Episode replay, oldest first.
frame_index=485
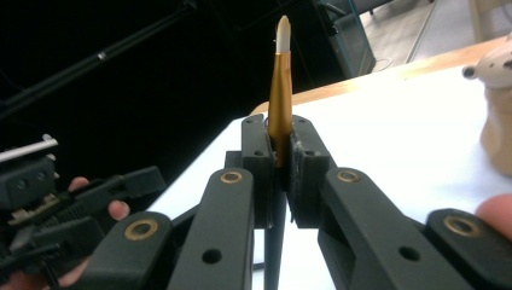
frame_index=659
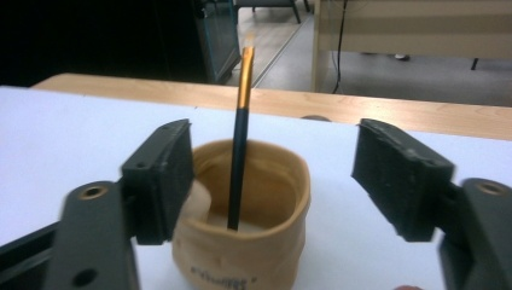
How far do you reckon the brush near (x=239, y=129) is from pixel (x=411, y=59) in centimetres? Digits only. 231.0
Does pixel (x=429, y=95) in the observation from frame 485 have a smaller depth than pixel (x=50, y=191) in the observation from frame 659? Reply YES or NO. NO
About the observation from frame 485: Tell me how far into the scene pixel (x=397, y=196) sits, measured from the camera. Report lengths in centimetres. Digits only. 23.4
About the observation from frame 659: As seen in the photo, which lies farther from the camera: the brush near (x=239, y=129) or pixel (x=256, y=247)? brush near (x=239, y=129)
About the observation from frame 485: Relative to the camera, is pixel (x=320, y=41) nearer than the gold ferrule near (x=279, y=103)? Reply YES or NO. NO
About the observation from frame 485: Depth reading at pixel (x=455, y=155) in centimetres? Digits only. 23.5
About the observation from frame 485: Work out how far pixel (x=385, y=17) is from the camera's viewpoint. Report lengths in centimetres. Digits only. 307.8
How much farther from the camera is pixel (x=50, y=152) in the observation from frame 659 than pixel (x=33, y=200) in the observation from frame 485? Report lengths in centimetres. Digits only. 7.1
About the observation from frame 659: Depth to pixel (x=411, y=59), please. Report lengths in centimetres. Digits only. 201.0
